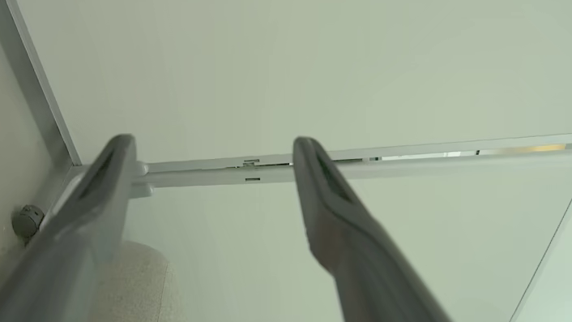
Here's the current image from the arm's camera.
How far away does point column 319, row 237 sit from the point where this was shot?
The distance from the camera to point column 319, row 237 is 9.1 cm.
In terms of distance to the camera, which is greater: point column 210, row 135 or point column 458, row 290?
Between point column 458, row 290 and point column 210, row 135, the one that lies farther from the camera is point column 458, row 290.
How far back from the lens is point column 143, row 276?
Measured from the camera, point column 143, row 276 is 67.1 cm away.
Give me the range from the camera to point column 264, row 151.
From the viewpoint of this photo, point column 264, row 151 is 89.0 cm away.
Estimate, in the real 3D scene, the distance from point column 354, row 240 to point column 143, row 276.
The vector from point column 354, row 240 to point column 143, row 276 has a length of 66.9 cm.
Estimate how far from the lens point column 180, row 167 is.
Measured from the camera, point column 180, row 167 is 90.7 cm away.
